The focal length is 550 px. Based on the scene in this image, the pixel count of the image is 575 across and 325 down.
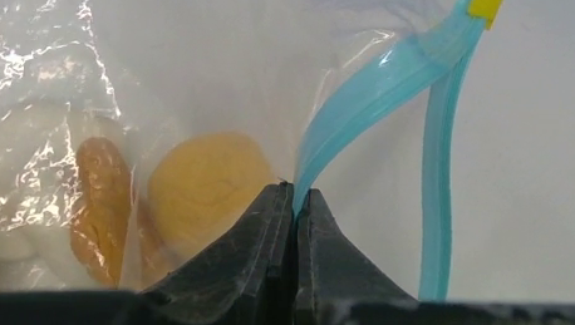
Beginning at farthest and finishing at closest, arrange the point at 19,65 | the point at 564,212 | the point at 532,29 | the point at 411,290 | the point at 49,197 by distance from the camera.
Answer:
1. the point at 532,29
2. the point at 564,212
3. the point at 411,290
4. the point at 19,65
5. the point at 49,197

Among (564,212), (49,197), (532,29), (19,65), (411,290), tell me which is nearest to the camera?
(49,197)

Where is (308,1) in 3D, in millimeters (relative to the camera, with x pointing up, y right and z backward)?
(93, 12, -311)

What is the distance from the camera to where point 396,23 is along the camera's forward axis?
31.7 cm

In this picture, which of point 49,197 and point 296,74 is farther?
point 296,74

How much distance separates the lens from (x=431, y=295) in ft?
0.96

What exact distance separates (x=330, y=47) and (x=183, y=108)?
9.0 centimetres

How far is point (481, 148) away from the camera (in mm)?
320

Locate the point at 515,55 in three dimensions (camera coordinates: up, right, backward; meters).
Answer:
(0.069, 0.147, -0.340)

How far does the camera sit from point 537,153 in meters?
0.33

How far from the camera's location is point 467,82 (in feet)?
1.08

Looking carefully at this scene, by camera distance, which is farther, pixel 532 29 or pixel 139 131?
pixel 532 29

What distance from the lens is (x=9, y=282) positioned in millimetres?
242

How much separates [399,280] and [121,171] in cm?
15.4

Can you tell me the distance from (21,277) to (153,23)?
13.9 centimetres

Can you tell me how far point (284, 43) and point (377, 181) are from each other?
0.09m

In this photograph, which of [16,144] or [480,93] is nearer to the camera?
[16,144]

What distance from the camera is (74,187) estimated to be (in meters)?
0.24

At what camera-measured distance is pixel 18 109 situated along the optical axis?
0.26 m

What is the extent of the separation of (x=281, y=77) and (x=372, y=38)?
0.06 m

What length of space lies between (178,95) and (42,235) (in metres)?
0.09

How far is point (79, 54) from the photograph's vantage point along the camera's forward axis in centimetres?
27.6

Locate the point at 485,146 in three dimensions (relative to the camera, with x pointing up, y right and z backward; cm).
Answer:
(1.0, 11.9, -32.1)
